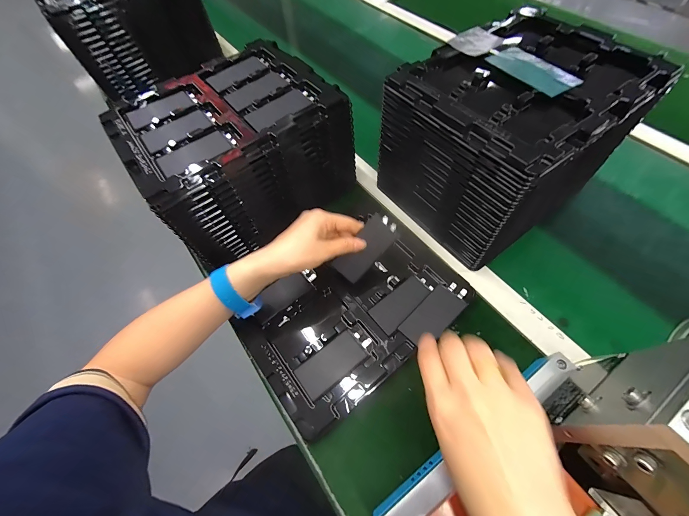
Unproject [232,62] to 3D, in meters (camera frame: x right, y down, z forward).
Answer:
(-0.168, -0.295, 0.452)

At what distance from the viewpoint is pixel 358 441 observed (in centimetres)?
33.9

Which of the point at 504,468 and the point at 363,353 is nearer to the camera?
the point at 504,468

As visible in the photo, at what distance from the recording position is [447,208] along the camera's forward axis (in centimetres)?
39.8

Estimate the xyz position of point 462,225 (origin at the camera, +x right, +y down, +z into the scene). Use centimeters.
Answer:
(15.5, -4.3, 39.4)

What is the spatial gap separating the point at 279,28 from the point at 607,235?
1.47 meters

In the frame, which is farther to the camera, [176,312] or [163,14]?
[163,14]

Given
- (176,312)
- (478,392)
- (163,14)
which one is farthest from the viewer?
(163,14)

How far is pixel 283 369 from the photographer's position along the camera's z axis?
1.189ft

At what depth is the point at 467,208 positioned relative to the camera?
37.1cm

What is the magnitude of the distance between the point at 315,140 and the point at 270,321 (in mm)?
250

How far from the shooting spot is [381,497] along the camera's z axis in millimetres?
314

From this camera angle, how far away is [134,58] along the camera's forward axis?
671 mm

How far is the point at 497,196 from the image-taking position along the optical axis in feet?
1.07

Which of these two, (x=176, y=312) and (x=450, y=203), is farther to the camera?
(x=450, y=203)

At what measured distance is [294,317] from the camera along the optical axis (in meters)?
0.40

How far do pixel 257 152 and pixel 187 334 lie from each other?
22.5 cm

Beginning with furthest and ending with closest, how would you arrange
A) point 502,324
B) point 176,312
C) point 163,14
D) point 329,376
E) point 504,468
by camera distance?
point 163,14
point 502,324
point 329,376
point 176,312
point 504,468

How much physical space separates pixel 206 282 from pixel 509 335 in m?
0.38

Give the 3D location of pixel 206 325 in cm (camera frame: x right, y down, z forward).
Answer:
(-15.7, 7.7, 34.2)

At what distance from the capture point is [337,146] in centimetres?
43.7

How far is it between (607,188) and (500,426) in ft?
1.70

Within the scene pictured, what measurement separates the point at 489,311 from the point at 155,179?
44.4 cm
